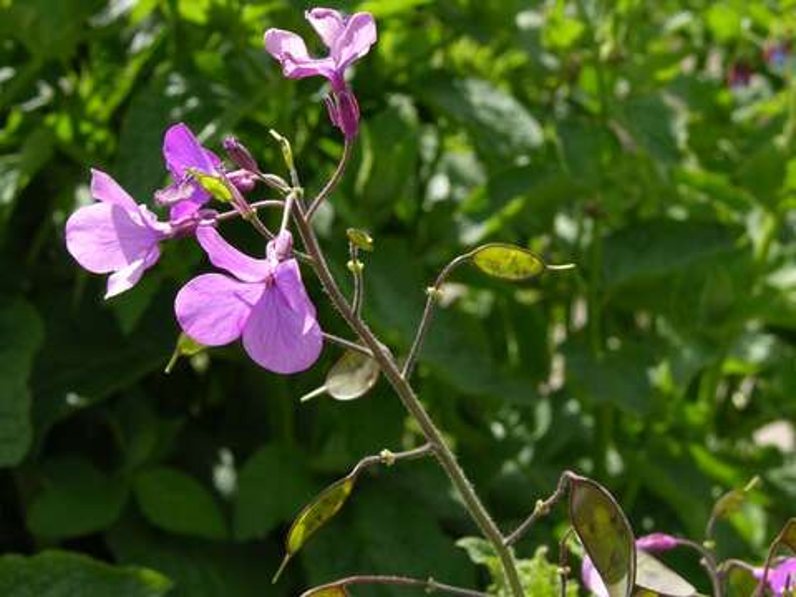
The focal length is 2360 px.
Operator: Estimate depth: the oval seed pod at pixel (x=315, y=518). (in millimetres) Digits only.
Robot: 416
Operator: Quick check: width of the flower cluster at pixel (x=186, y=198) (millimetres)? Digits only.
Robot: 47
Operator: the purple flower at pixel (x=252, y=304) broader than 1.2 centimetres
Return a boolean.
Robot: true
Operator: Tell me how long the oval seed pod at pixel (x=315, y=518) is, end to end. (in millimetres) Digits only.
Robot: 24
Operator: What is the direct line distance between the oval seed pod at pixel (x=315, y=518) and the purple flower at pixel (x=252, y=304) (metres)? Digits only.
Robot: 0.056
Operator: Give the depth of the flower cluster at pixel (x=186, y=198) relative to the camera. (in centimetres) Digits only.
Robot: 40.1
